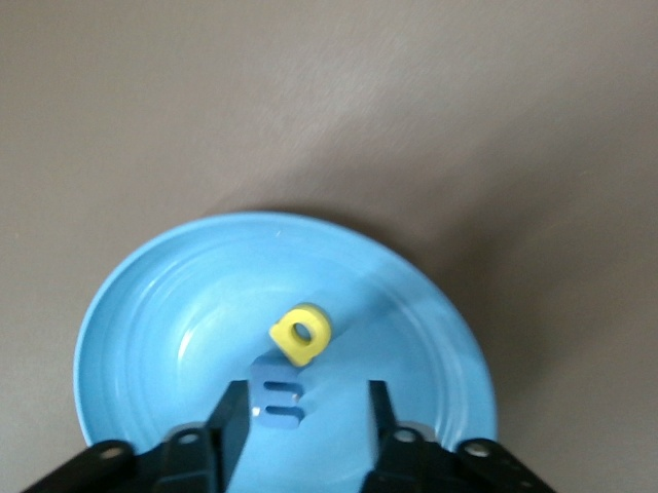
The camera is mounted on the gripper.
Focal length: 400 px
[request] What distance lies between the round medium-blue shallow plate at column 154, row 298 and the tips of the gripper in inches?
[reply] 3.5 inches.
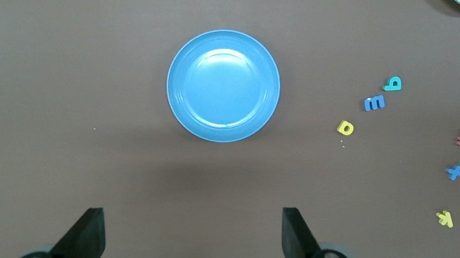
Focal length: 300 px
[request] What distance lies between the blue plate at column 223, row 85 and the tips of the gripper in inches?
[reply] 15.4 inches.
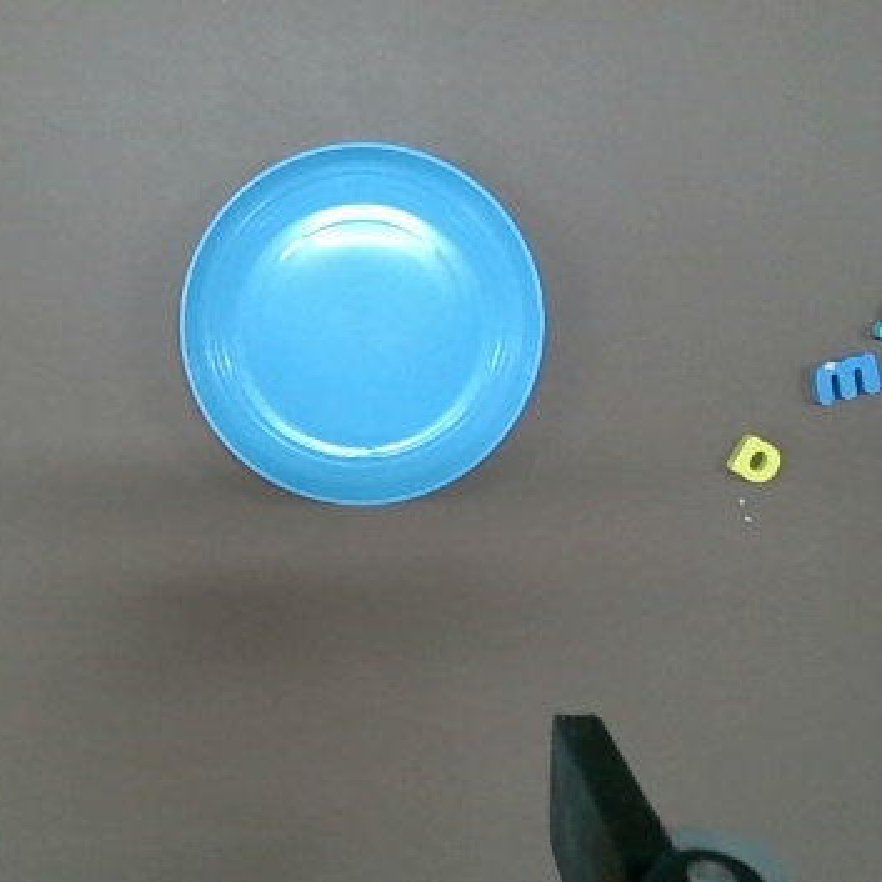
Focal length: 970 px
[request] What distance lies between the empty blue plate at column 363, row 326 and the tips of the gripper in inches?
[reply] 15.4 inches.
